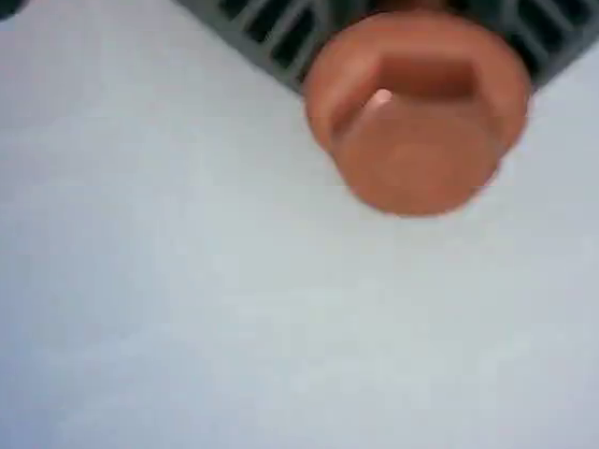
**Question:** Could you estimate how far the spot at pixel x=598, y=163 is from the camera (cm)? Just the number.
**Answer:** 33.0

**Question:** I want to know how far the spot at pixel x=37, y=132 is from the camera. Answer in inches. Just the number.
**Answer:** 11.2

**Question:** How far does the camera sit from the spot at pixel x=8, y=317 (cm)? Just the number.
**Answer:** 26.9

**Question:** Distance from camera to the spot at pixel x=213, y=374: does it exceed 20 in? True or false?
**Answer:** False

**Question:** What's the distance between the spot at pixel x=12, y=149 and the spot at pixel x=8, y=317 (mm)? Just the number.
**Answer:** 96

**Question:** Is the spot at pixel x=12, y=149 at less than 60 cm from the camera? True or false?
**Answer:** True

